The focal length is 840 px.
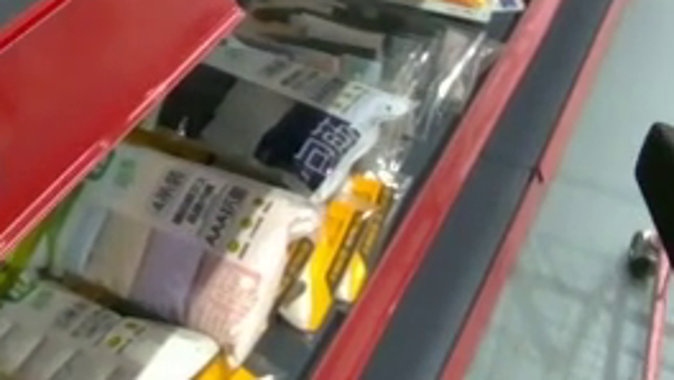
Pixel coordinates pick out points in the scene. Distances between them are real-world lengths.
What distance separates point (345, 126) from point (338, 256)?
0.10 metres

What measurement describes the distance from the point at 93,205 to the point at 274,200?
0.14m

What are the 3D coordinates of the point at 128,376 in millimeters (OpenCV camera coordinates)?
(-137, 121, 539)

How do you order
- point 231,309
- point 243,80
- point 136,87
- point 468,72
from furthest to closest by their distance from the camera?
1. point 468,72
2. point 243,80
3. point 231,309
4. point 136,87

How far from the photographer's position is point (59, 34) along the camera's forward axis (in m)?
0.19

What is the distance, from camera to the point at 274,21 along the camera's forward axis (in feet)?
2.70

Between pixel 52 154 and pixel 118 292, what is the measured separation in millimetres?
431

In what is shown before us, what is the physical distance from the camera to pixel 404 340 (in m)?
1.05

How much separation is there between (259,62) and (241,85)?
35 millimetres

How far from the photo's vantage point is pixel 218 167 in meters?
0.64

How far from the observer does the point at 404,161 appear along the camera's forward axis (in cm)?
70.2

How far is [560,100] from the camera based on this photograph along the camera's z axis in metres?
1.38

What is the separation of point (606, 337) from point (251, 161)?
79.5 centimetres

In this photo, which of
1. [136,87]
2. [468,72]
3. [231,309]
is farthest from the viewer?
[468,72]

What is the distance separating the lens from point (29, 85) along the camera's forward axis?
0.18 metres

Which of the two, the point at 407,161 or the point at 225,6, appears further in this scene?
the point at 407,161

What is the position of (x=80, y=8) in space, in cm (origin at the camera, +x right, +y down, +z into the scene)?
(-6.2, -4.3, 19.8)

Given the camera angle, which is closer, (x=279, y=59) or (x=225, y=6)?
(x=225, y=6)

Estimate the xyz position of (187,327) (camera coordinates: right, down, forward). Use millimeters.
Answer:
(-105, 96, 580)

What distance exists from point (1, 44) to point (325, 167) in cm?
44.4

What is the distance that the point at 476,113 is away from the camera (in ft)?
2.71

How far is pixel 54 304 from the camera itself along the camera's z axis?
0.59 meters

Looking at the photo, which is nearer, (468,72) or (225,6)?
(225,6)
